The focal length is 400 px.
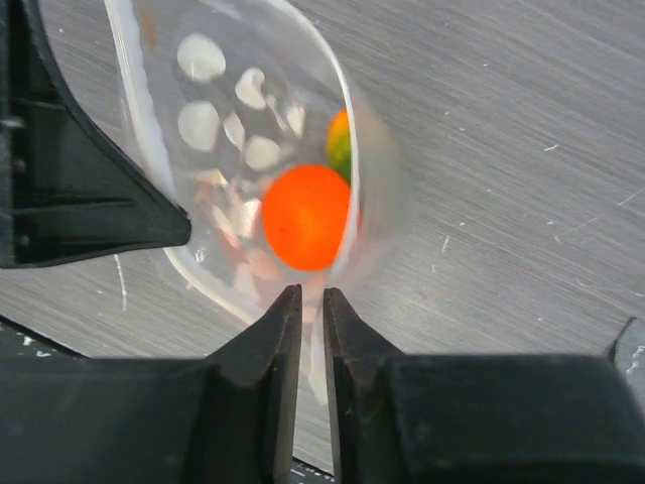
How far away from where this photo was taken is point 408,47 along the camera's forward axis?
37.5 cm

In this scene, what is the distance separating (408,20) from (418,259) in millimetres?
229

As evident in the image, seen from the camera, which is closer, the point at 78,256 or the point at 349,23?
the point at 78,256

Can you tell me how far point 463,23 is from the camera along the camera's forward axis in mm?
372

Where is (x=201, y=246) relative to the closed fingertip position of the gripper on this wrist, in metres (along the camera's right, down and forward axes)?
(-0.065, -0.018, 0.078)

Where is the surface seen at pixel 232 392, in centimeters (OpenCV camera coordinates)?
(-0.9, 1.6, 4.4)

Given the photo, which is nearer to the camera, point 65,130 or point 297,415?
point 65,130

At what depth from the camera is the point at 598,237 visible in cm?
38.6

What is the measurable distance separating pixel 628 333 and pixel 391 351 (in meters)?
0.426

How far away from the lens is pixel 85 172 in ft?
0.533

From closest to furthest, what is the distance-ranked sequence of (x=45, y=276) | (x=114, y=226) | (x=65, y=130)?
(x=65, y=130)
(x=114, y=226)
(x=45, y=276)

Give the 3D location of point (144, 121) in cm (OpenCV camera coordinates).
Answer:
(-8.0, -5.8, 18.1)

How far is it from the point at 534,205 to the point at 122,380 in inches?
16.64

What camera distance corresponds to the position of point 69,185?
0.526 feet

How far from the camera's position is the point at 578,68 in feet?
1.225

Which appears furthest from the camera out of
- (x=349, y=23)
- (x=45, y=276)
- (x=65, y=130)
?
(x=45, y=276)

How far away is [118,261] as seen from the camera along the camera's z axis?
15.62 inches

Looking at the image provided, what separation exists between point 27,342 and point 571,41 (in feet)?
2.021

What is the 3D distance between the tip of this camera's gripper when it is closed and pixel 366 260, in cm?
24.8

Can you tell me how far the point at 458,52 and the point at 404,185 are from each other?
0.441ft

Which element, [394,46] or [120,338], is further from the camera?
[120,338]

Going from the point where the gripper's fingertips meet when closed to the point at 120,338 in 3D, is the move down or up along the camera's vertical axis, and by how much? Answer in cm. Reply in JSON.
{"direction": "down", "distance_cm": 7.6}

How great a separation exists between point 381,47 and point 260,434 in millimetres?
390

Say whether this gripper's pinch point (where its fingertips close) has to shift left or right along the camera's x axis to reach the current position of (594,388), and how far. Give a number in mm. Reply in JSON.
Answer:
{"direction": "right", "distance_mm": 25}

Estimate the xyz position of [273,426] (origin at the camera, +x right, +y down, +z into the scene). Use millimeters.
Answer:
(-8, 32, 71)

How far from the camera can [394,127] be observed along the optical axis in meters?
0.381

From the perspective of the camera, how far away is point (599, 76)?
1.226ft
